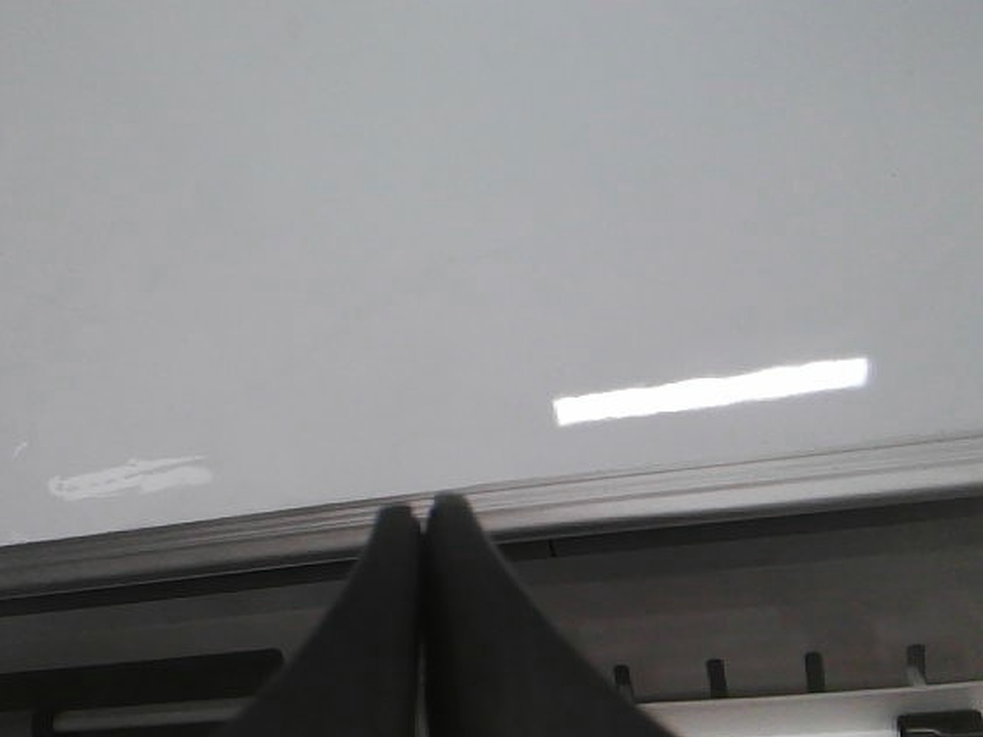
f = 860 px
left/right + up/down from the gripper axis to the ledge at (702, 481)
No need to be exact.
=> right: 10 cm / down: 8 cm
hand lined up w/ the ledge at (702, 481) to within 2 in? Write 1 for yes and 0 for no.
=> 0
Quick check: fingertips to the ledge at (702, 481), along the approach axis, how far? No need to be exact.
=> 16 cm
